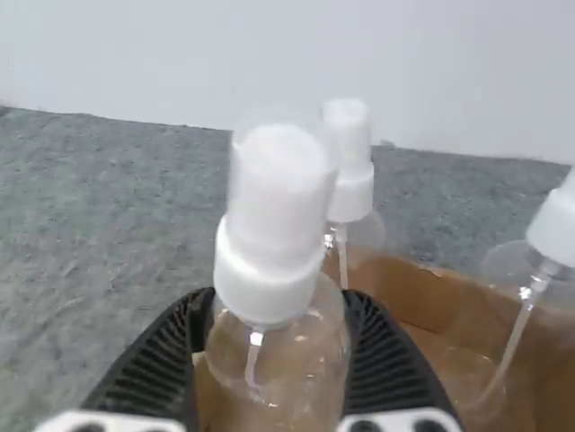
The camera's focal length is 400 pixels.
Prompt: I'm trying to figure out how much farther back the point at (x=410, y=237) is than the point at (x=561, y=247). Any idea (cm)? Number only.
Response: 17.5

Prompt: The point at (x=410, y=237) from the point at (x=434, y=112), distance (cm)? Number only.
Response: 13.0

Prompt: Looking at this photo, what's the depth of the point at (x=219, y=16) (cm)? Number only.
Response: 35.6

